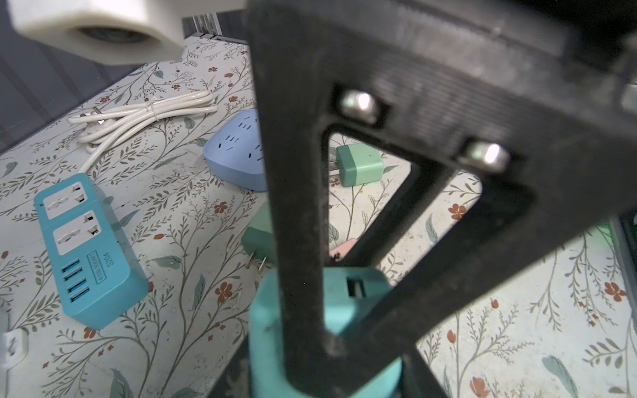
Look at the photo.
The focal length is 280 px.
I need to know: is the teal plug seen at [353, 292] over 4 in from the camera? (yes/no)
no

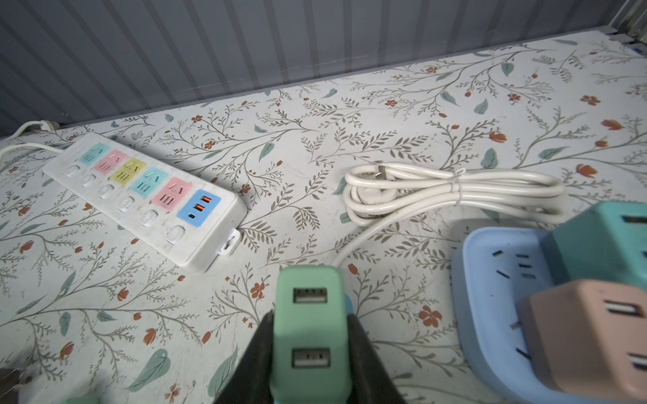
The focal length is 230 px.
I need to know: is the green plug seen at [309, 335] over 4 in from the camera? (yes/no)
no

